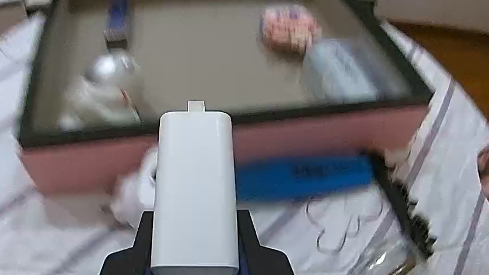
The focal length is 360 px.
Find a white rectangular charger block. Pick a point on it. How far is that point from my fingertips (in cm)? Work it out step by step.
Where the fingertips would meet: pixel (191, 223), depth ~ 13.1 cm
White rectangular charger block: pixel (195, 239), depth ~ 9.0 cm
Ahead = object depth - fingertip depth = 9.0 - 13.1 = -4.1 cm
Right of the fingertips ~ 0.1 cm
Down from the fingertips ~ -0.7 cm
Straight-line distance = sqrt(ahead**2 + right**2 + down**2) = sqrt((-4.1)**2 + 0.1**2 + (-0.7)**2) = 4.2 cm
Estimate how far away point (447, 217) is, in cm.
21.3
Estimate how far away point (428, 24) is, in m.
1.629
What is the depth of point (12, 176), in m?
0.231
